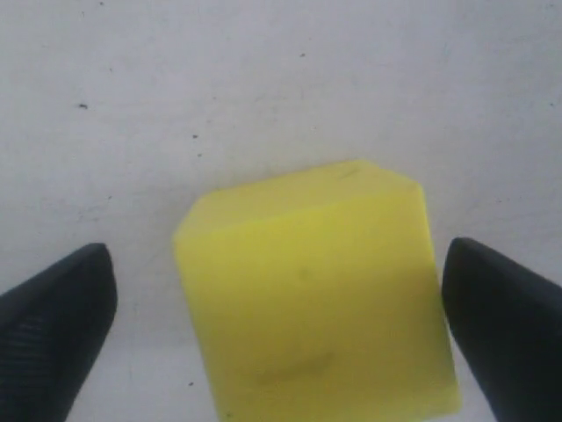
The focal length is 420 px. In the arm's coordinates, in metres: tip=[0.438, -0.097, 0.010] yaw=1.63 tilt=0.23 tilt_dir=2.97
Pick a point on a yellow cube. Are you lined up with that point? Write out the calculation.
Yellow cube: at (307, 267)
Spot straight below the gripper: (274, 291)
Offset right in the picture: about 0.006 m
Offset up in the picture: about 0.015 m
Picture right, in the arm's axes = (cos(yaw), sin(yaw)) = (cos(1.63), sin(1.63)) = (-0.059, 0.998)
Picture up, in the arm's axes = (-sin(yaw), cos(yaw)) = (-0.998, -0.059)
Move = offset right * picture right + offset up * picture up = 0.006 * (-0.059, 0.998) + 0.015 * (-0.998, -0.059) = (-0.015, 0.005) m
Goal = tip + move = (0.438, -0.097) + (-0.015, 0.005) = (0.423, -0.092) m
Length of the move = sqrt((-0.015)^2 + 0.005^2) = 0.016 m
Lined up (within 0.02 m)? 0.016 < 0.02, so yes
